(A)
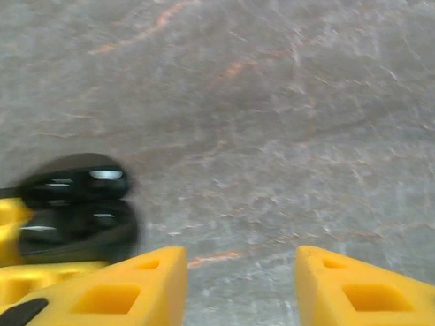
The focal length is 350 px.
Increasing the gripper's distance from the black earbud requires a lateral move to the right.
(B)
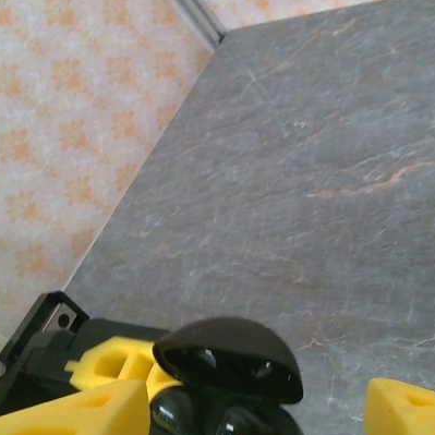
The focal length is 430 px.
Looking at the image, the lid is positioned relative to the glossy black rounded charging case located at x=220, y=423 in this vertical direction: up.
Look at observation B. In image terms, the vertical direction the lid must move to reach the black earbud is down.
